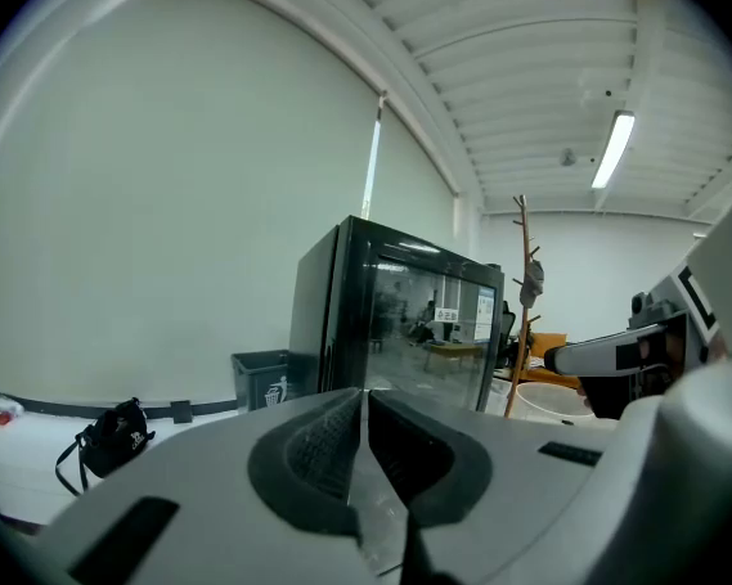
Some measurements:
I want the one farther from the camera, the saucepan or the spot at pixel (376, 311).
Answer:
no saucepan in this image
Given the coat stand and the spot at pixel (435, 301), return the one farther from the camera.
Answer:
the coat stand
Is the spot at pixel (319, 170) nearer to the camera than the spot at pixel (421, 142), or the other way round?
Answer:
the spot at pixel (319, 170)
